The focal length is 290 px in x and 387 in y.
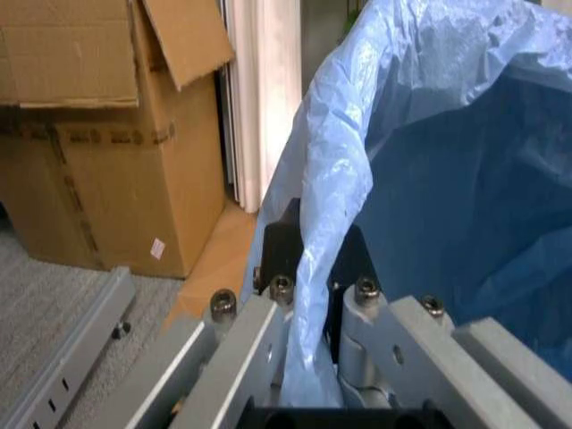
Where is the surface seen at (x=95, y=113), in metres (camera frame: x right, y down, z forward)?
(-0.414, -0.170, 0.627)

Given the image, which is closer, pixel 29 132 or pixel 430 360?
pixel 430 360

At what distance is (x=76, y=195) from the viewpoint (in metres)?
0.725

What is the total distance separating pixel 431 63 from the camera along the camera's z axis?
0.126 m

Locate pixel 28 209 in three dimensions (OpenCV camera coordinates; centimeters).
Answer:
(-69.7, -1.3, 77.8)

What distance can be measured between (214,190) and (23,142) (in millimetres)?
477

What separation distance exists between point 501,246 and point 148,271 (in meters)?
0.801

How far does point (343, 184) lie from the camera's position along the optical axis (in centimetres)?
9.5

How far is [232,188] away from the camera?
1.100 m

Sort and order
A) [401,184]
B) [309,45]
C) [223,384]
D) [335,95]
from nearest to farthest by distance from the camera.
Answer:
[223,384], [335,95], [401,184], [309,45]

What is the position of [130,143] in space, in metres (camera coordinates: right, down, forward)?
(-0.348, -0.124, 0.651)

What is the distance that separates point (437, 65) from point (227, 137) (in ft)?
2.975

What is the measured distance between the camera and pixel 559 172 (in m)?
0.168

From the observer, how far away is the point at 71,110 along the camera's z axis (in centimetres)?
62.9

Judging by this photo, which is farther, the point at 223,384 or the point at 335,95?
the point at 335,95

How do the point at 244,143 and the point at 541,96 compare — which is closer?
the point at 541,96

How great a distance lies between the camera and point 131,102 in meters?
0.580

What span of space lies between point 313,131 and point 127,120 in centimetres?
64.8

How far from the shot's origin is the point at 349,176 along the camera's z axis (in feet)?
0.312

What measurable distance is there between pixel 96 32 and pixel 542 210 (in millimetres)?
695

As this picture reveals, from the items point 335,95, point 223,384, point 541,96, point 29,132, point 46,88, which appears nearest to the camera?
point 223,384

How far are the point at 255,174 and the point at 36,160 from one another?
574mm

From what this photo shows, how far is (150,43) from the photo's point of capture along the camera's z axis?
1.948ft
